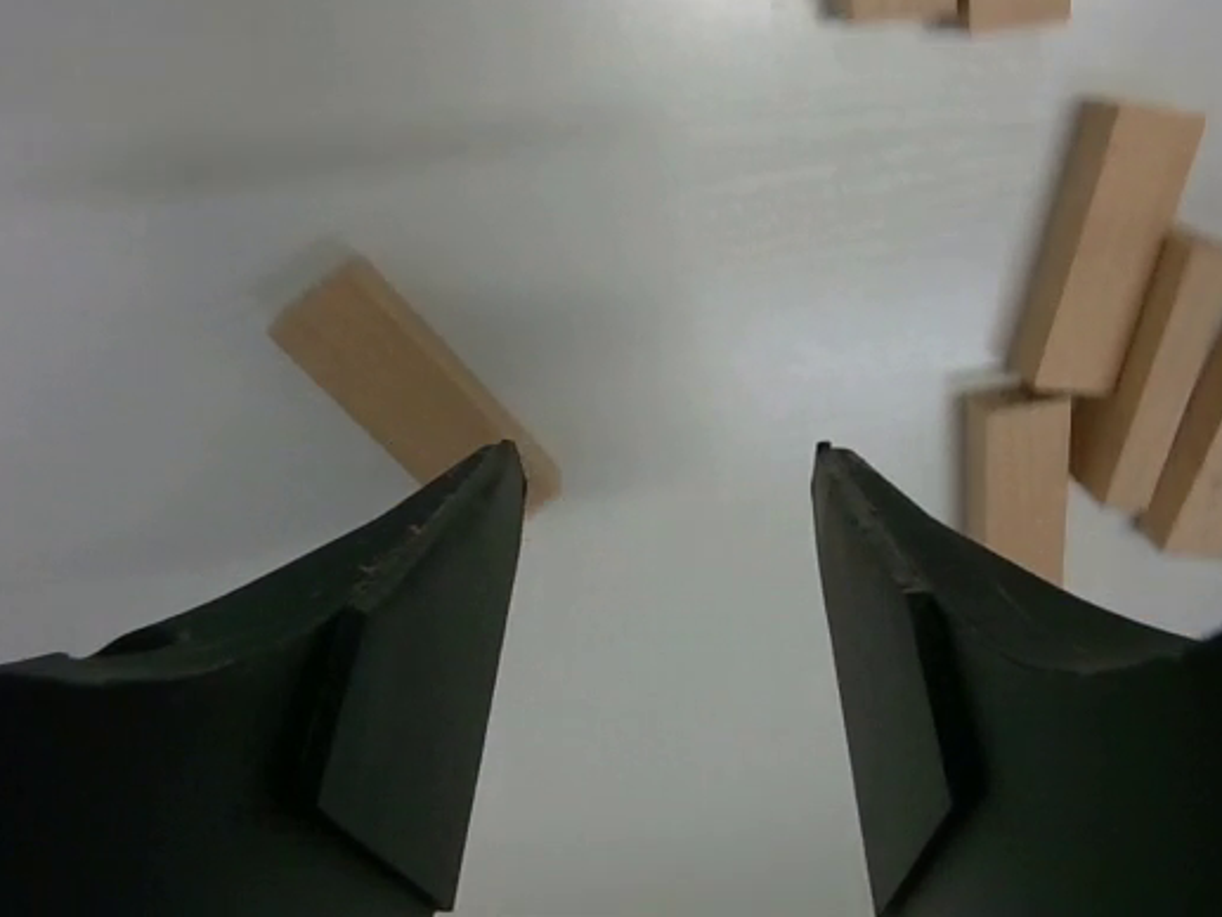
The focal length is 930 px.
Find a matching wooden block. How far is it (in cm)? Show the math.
Location: (1017, 431)
Opposite edges: (965, 484), (1067, 487)
Apparent span = sqrt((1067 - 965)^2 + (487 - 484)^2) = 102 px
Physical span: about 2.8 cm
Depth = focal length * physical span / apparent span = 930 * 2.8 / 102 = 25.5 cm
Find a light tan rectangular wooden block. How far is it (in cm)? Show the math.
Location: (351, 332)
Opposite edges: (378, 442), (461, 364)
Apparent span = sqrt((461 - 378)^2 + (442 - 364)^2) = 114 px
Physical span: about 2.7 cm
Depth = focal length * physical span / apparent span = 930 * 2.7 / 114 = 22.0 cm
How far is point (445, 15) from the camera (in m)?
0.201
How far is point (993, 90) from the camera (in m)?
0.226
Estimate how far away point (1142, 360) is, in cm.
23.8
